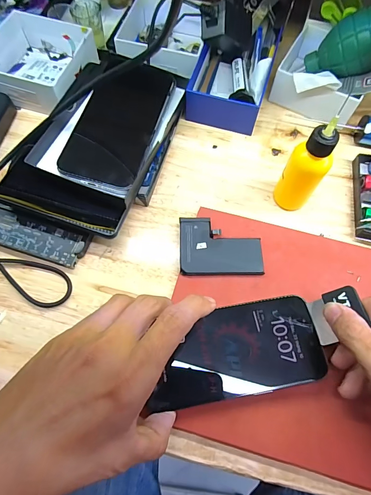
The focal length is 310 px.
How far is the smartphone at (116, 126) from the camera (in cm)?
32.0
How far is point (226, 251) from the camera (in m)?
0.294
